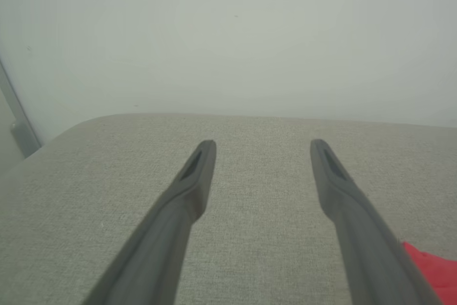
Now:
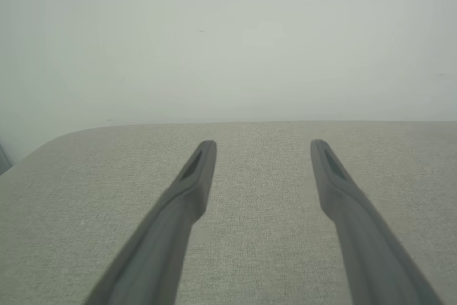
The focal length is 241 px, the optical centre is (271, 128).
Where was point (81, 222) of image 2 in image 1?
[101, 223]
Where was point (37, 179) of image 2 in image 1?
[59, 168]
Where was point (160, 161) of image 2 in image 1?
[187, 158]
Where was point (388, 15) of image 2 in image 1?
[446, 7]
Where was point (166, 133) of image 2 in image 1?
[194, 126]
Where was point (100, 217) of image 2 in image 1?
[121, 219]
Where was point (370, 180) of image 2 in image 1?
[428, 200]
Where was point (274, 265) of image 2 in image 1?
[319, 302]
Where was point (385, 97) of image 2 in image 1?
[432, 99]
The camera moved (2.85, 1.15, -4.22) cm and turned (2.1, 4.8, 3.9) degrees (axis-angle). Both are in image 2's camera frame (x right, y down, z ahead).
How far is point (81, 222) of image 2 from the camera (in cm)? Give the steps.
Match in image 1: (101, 223)
Lens distortion: too large to triangulate
Estimated depth ~ 25.8 cm
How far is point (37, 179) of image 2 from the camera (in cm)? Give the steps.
Match in image 1: (59, 168)
Lens distortion: too large to triangulate
Estimated depth ~ 32.8 cm
